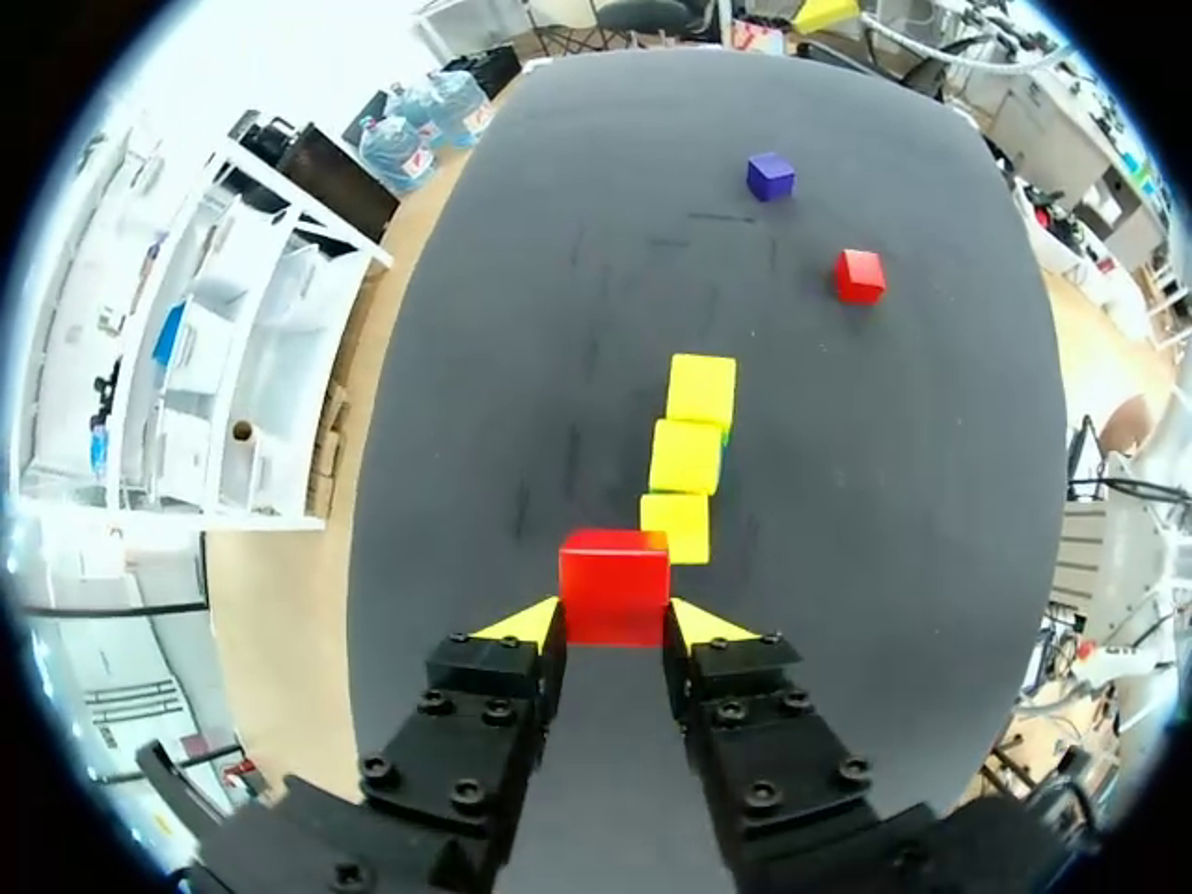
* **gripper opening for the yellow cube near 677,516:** 30 millimeters
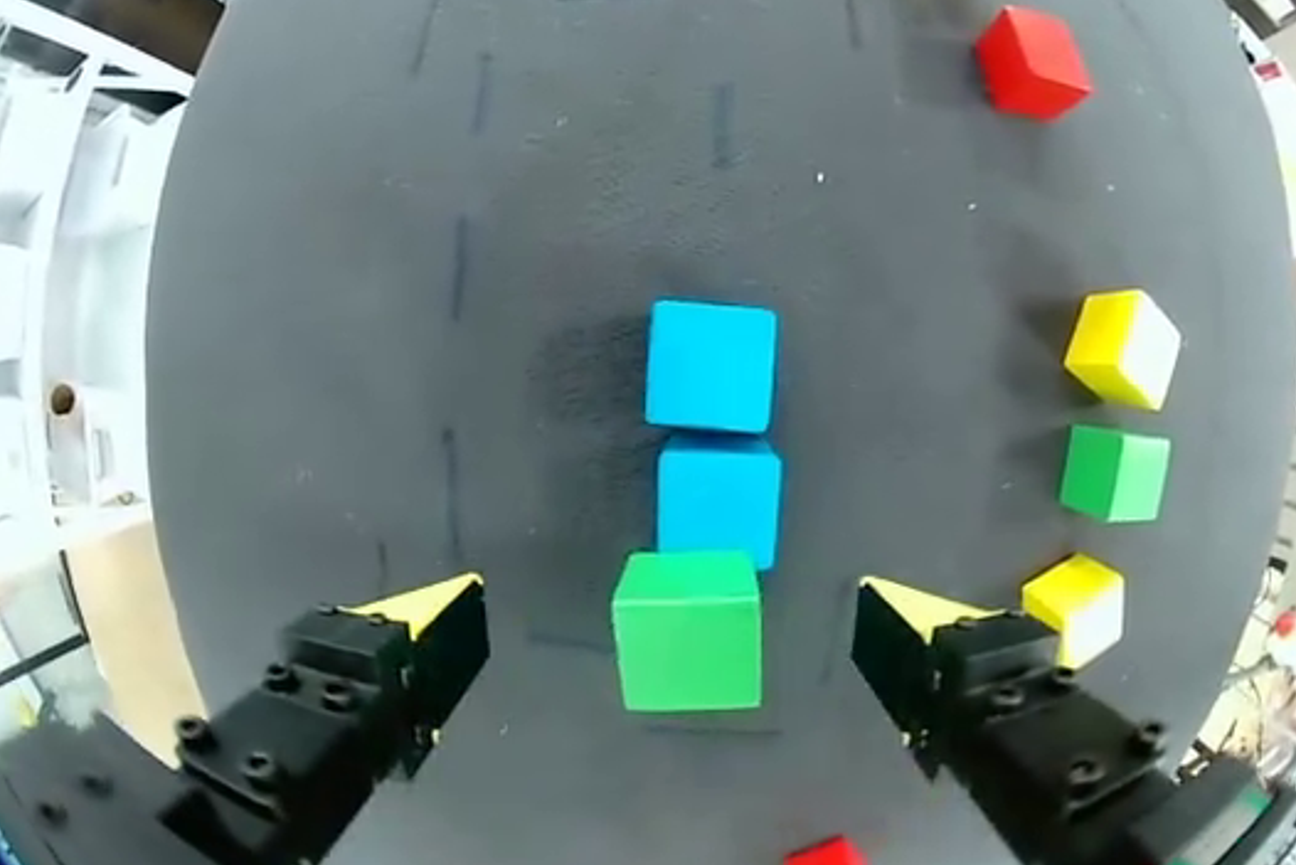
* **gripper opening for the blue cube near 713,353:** 31 millimeters
